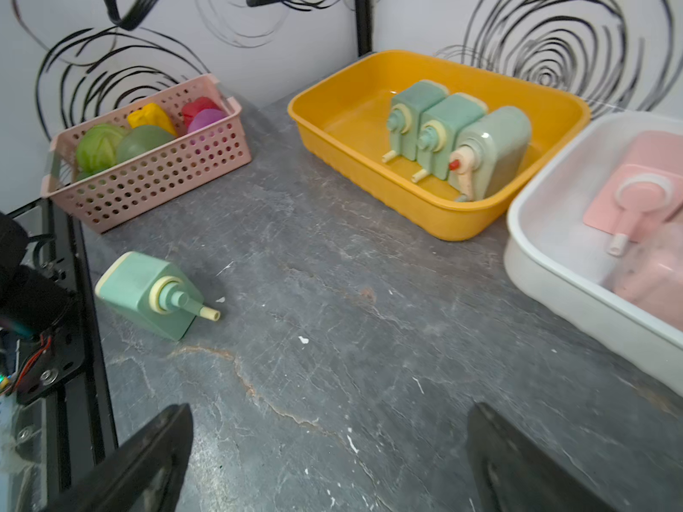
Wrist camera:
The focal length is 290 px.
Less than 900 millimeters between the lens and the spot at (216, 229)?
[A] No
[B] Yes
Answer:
B
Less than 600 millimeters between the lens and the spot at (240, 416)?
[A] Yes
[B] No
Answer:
A
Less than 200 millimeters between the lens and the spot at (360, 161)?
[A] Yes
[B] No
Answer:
B
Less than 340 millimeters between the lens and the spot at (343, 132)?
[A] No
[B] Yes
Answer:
A
